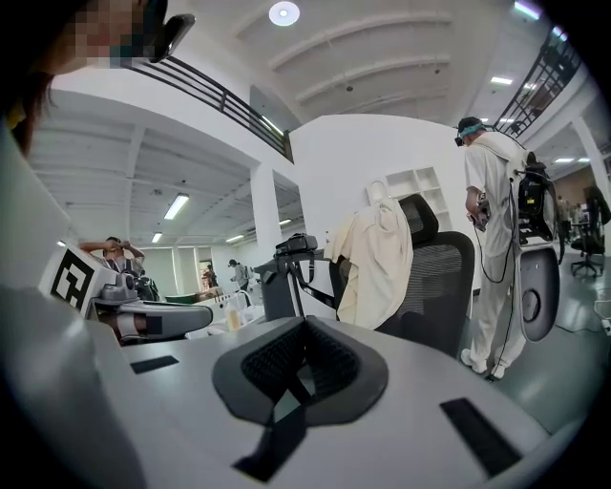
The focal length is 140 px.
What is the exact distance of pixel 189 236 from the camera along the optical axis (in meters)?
4.210

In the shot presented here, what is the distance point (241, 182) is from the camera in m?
2.441

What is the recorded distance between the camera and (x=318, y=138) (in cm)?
232.3

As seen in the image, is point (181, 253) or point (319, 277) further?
point (181, 253)

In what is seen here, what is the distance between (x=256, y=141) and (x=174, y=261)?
5502 millimetres

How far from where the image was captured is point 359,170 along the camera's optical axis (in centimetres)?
203.2

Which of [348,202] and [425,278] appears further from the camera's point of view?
[348,202]

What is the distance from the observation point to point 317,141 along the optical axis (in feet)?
7.657

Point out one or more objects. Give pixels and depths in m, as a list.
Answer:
- black chair (437, 279): 0.336 m
- cream clothing (373, 256): 0.445 m

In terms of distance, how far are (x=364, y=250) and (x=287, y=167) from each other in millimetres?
2351

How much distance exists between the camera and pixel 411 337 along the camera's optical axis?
34.8 cm

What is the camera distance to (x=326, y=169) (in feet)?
7.492

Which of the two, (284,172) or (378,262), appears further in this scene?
(284,172)

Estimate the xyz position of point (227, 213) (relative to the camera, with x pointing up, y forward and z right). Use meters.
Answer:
(0.883, 3.557, -2.113)

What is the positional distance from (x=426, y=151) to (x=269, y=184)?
2370 millimetres

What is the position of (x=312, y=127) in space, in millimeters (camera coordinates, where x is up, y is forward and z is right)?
(2334, 2364, 126)

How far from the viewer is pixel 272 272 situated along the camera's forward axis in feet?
3.507

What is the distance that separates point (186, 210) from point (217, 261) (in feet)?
10.045
